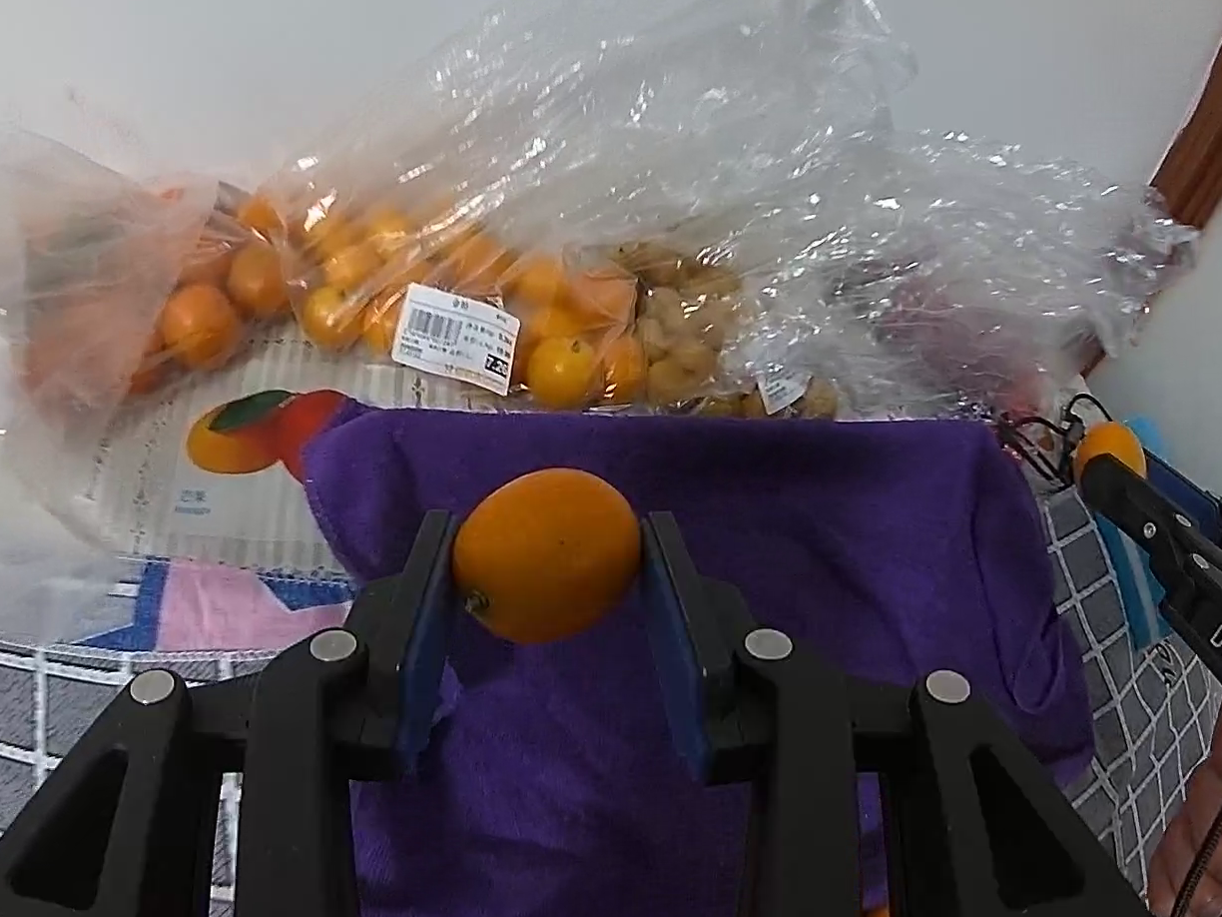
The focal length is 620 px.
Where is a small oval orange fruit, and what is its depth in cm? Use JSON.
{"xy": [560, 376], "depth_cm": 26.4}
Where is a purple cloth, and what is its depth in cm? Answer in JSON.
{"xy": [555, 840], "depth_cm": 16.3}
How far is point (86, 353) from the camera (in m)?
0.170
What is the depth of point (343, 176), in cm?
25.1
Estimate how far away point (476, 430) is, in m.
0.229
